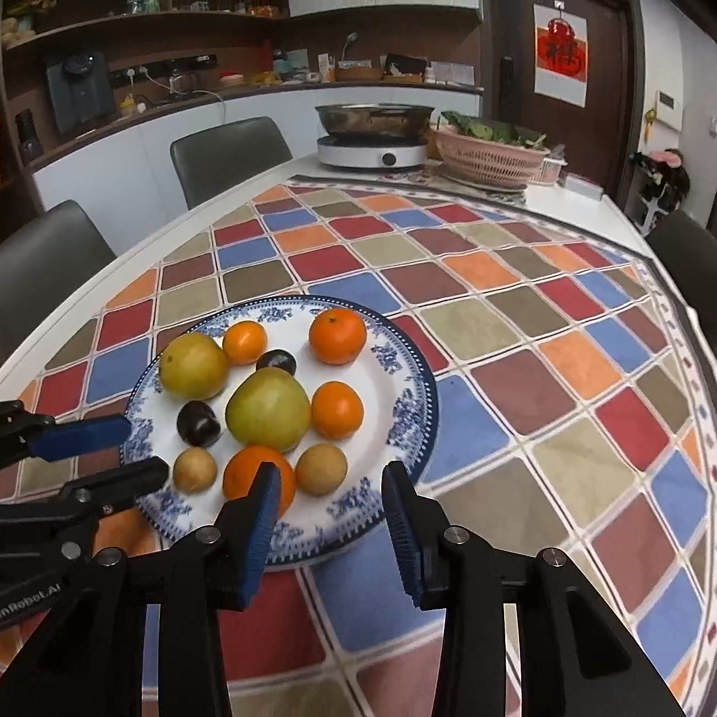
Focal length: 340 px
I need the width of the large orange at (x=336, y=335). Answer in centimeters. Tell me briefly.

Best guess: 4.0 centimetres.

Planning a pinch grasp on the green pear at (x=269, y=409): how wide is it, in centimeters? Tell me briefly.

Approximately 4.4 centimetres.

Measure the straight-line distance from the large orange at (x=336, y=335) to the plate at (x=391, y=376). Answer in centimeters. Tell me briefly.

Approximately 4.7 centimetres.

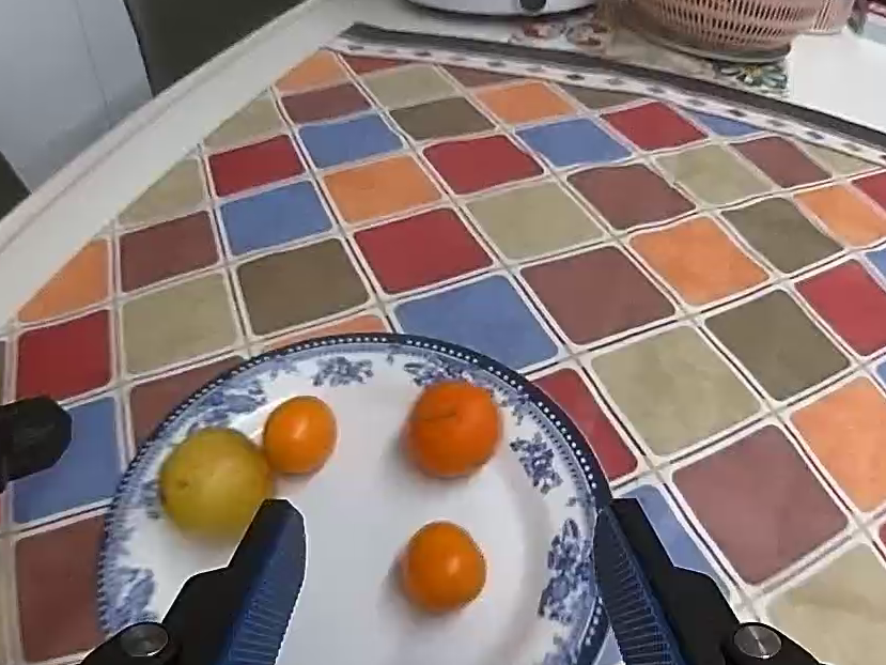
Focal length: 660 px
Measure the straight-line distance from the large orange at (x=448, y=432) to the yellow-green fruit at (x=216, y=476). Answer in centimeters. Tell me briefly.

Approximately 9.5 centimetres.

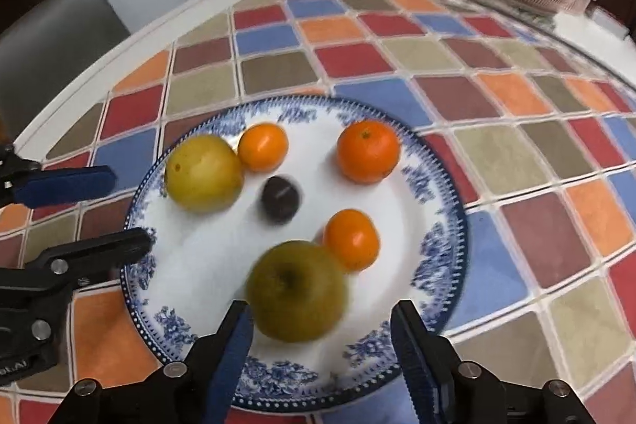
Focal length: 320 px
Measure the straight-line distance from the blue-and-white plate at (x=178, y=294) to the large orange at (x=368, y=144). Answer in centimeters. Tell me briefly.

Approximately 14.2 centimetres.

